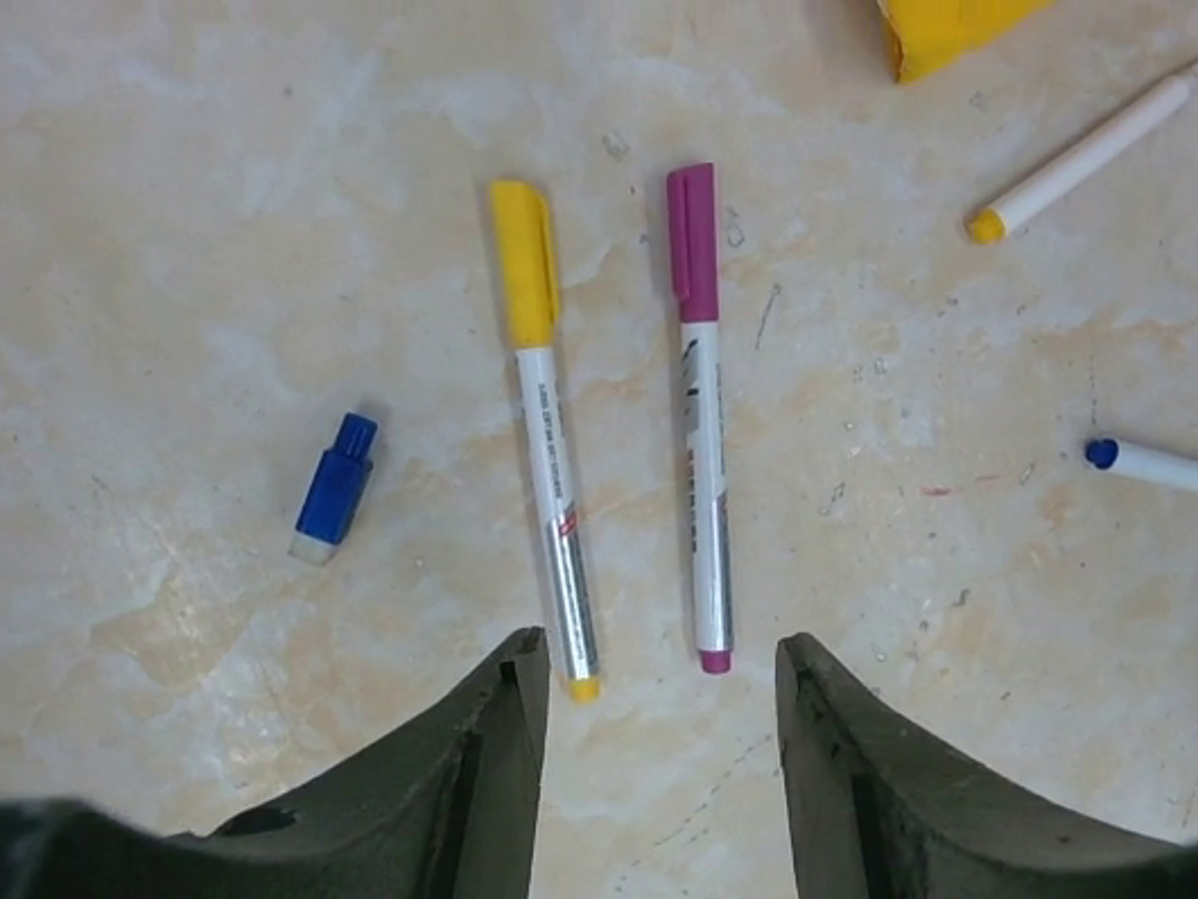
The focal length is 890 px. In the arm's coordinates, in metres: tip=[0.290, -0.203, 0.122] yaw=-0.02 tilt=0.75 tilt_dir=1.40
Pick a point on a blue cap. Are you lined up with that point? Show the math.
Blue cap: at (344, 468)
Spot straight below the gripper: (617, 563)
Offset right in the picture ≈ -0.072 m
Offset up in the picture ≈ 0.029 m
Picture right, in the arm's axes = (cos(yaw), sin(yaw)) = (cos(-0.02), sin(-0.02)) = (1.000, -0.020)
Picture up, in the arm's axes = (-sin(yaw), cos(yaw)) = (0.020, 1.000)
Move = offset right * picture right + offset up * picture up = -0.072 * (1.000, -0.020) + 0.029 * (0.020, 1.000) = (-0.071, 0.030) m
New position = tip + move = (0.290, -0.203) + (-0.071, 0.030) = (0.219, -0.173) m
Length of the move = sqrt((-0.071)^2 + 0.030^2) = 0.077 m
Lined up (within 0.02 m)? 0.077 >= 0.02, so no
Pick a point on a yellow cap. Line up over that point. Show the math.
Yellow cap: at (521, 208)
Spot straight below the gripper: (617, 563)
Offset right in the picture ≈ -0.025 m
Offset up in the picture ≈ 0.094 m
Picture right, in the arm's axes = (cos(yaw), sin(yaw)) = (cos(-0.02), sin(-0.02)) = (1.000, -0.020)
Picture up, in the arm's axes = (-sin(yaw), cos(yaw)) = (0.020, 1.000)
Move = offset right * picture right + offset up * picture up = -0.025 * (1.000, -0.020) + 0.094 * (0.020, 1.000) = (-0.023, 0.095) m
New position = tip + move = (0.290, -0.203) + (-0.023, 0.095) = (0.267, -0.108) m
Length of the move = sqrt((-0.023)^2 + 0.095^2) = 0.098 m
Lined up before moving (within 0.02 m)? 0.098 >= 0.02, so no
